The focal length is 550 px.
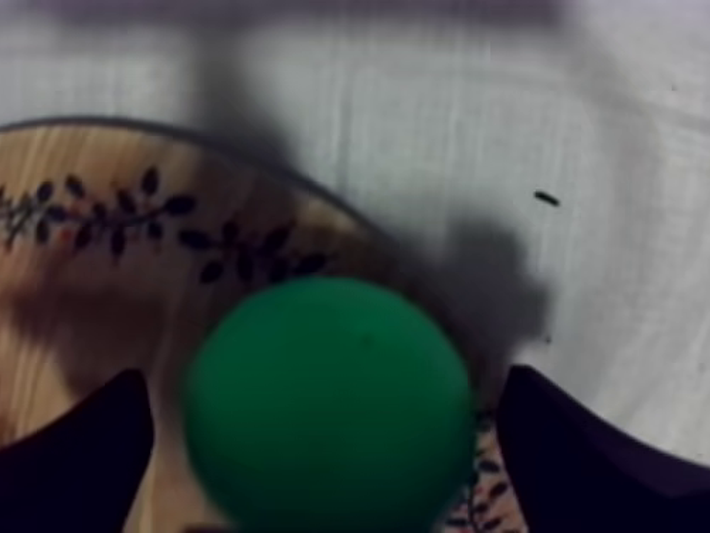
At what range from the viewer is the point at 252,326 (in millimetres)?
104

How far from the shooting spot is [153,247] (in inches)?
5.55

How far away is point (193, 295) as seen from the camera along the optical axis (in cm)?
14.6

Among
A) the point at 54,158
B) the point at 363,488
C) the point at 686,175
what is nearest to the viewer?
the point at 363,488

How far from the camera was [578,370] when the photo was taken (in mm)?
167

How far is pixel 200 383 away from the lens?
10.4 cm

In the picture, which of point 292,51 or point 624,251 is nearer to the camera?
point 292,51

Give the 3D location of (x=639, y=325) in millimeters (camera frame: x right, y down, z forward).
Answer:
(94, 19, 164)

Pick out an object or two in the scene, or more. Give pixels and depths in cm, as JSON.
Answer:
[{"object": "pear", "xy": [330, 406], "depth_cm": 9.4}]

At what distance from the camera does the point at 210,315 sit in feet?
0.49

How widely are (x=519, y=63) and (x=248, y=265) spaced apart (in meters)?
0.09

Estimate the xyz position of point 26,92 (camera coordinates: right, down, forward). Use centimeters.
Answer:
(-9.5, -5.0, 13.3)

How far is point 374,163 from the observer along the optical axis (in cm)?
14.6

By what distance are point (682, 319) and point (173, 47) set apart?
18.1cm

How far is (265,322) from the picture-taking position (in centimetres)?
10.4

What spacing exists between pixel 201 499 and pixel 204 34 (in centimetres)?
14.6

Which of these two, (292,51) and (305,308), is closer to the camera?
(305,308)

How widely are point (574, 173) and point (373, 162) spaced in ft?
0.19
